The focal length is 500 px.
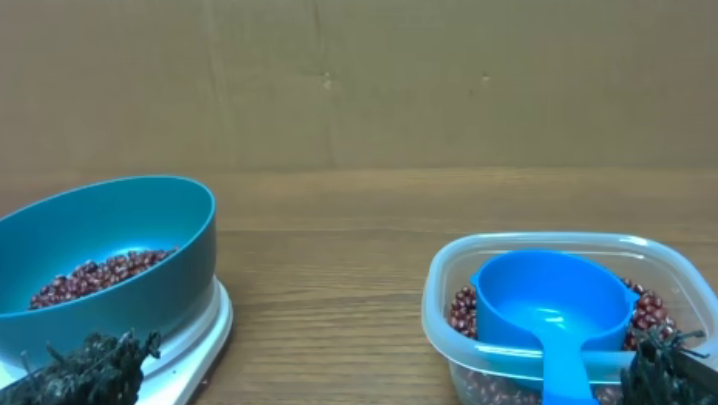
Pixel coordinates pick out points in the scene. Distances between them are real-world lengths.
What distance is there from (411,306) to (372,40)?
330 mm

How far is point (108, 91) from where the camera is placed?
68.6cm

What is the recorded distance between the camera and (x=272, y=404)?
331 millimetres

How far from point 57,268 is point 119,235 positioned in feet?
0.160

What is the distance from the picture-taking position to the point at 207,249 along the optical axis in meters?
0.344

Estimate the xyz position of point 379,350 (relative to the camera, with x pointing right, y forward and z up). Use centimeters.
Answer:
(1.5, 36.1, -10.5)

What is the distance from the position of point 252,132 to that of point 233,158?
5.0 cm

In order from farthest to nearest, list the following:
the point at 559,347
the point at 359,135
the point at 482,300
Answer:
the point at 359,135, the point at 482,300, the point at 559,347

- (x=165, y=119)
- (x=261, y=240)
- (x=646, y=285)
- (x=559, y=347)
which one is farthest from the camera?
(x=165, y=119)

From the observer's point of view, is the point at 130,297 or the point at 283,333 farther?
the point at 283,333

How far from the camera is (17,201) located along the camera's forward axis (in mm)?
674

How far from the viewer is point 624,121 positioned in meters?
0.562

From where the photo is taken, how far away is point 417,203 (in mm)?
553

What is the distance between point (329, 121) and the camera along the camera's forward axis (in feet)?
2.096

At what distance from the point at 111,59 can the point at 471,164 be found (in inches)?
19.15

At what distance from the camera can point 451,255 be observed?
13.02 inches

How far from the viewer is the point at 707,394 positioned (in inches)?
2.81

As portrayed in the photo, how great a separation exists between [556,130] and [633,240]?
0.293 meters

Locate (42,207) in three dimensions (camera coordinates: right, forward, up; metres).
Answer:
(-0.241, 0.395, -0.004)

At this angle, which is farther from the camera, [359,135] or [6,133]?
[6,133]

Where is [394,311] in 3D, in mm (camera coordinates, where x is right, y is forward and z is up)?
(29, 397, -85)

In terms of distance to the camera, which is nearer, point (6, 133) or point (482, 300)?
point (482, 300)

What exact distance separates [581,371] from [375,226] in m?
0.298
